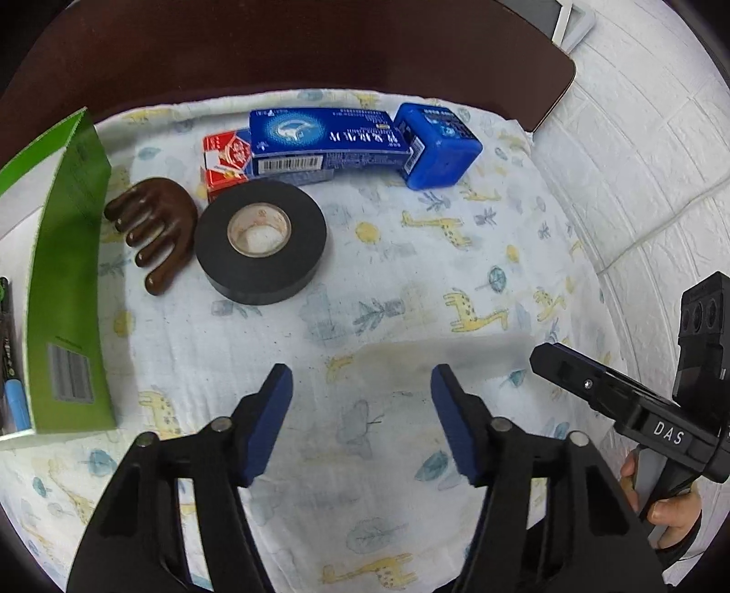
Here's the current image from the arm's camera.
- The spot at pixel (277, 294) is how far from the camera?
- 0.137 m.
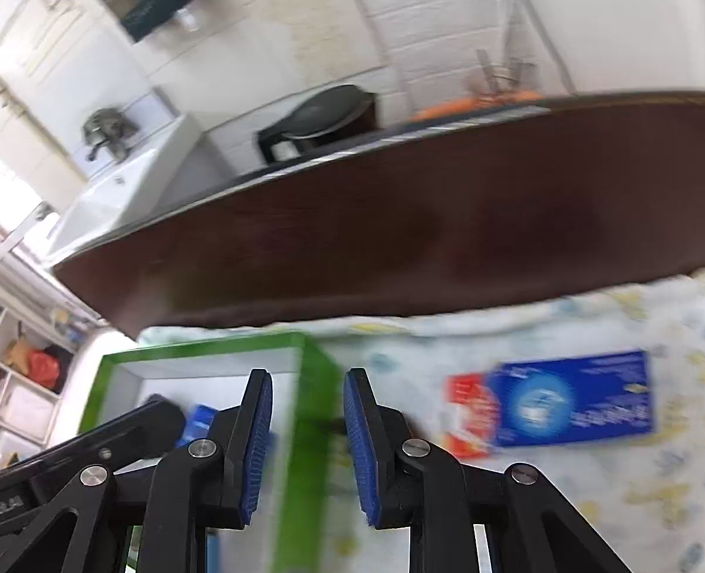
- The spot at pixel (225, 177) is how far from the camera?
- 0.800 m.
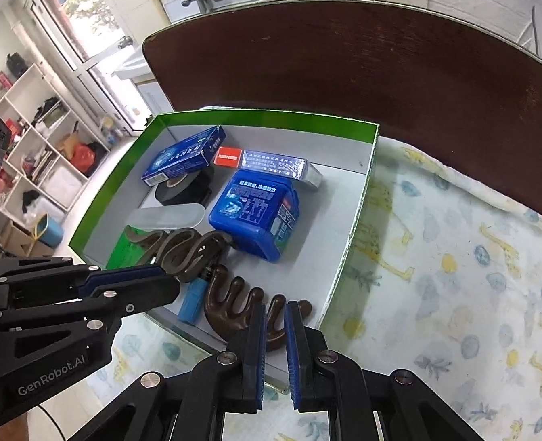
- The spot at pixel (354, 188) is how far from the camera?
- 0.234 m.
